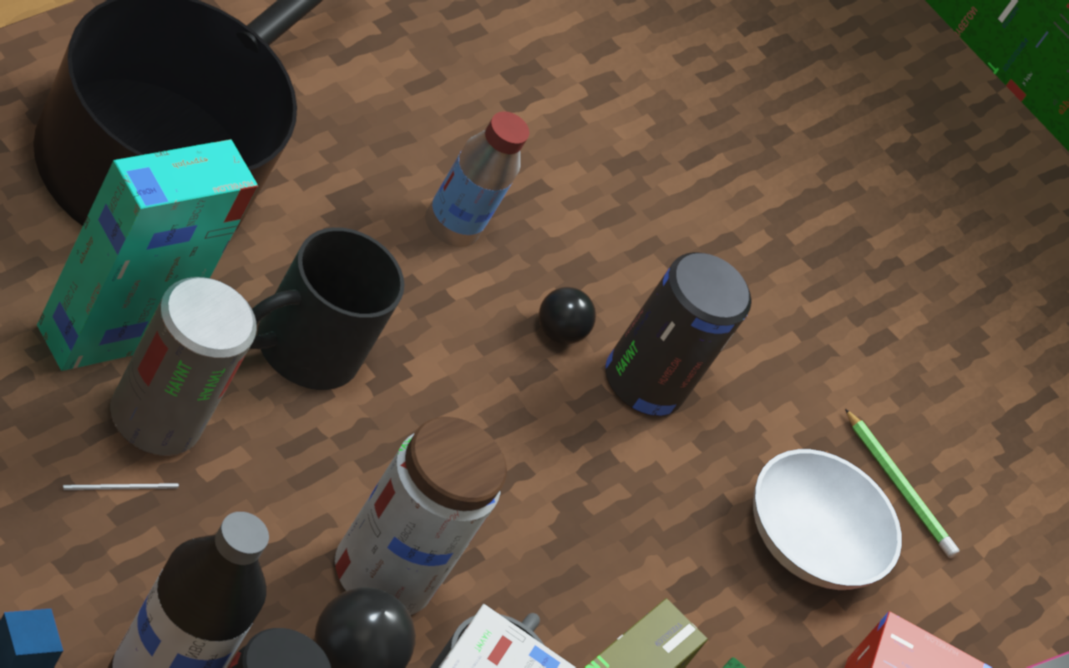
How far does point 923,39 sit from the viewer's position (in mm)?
2804

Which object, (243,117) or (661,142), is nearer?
(243,117)

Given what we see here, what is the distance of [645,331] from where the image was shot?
2.351 m

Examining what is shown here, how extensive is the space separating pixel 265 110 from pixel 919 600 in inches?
23.79

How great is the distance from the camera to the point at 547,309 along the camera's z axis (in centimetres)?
238.5

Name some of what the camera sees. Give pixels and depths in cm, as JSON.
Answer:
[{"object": "can", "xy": [678, 333], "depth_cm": 232.9}, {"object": "pot", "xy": [164, 92], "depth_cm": 239.9}]

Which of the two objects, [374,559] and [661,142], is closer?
[374,559]

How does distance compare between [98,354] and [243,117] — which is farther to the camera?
[243,117]

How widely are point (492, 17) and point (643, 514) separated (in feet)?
1.571

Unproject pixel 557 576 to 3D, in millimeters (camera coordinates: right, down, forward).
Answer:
(16, 171, 2271)

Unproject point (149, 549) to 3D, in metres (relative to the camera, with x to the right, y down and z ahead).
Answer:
(-0.256, 0.143, 2.145)

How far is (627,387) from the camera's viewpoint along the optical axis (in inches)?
93.85

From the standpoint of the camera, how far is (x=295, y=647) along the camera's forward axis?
79.17 inches

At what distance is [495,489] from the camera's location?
6.899 feet

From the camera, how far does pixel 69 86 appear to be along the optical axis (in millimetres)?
2245

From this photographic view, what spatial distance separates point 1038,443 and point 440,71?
556 millimetres

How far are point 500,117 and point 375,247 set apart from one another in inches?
6.15

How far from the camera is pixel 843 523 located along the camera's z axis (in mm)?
2406
